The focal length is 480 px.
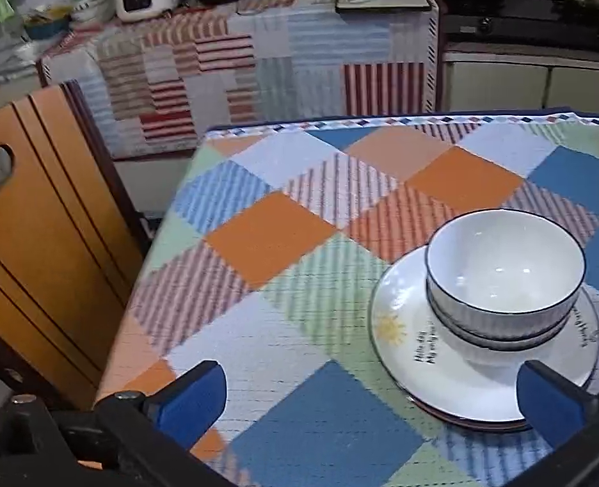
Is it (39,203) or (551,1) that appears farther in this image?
(551,1)

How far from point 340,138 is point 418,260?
0.330m

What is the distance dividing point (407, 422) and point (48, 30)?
183.4cm

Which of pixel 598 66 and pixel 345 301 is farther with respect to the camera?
pixel 598 66

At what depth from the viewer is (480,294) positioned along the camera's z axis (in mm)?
330

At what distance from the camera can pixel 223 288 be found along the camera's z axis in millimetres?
514

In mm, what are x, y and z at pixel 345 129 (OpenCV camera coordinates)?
(69, -177, 728)

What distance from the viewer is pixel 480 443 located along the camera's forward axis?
13.44 inches

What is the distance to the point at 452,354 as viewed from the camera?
377 mm

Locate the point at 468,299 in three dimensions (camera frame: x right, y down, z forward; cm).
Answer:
(12.1, 4.0, 32.8)

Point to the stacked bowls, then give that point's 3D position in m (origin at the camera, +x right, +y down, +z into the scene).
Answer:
(505, 276), at (0.154, 0.024, 0.336)

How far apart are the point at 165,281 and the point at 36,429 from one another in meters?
0.468

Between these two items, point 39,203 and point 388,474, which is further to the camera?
point 39,203

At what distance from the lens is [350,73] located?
53.56 inches

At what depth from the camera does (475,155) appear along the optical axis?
632 millimetres

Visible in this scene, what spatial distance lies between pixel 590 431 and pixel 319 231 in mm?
491

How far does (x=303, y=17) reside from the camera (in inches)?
49.64

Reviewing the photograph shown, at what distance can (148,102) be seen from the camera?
147.8cm
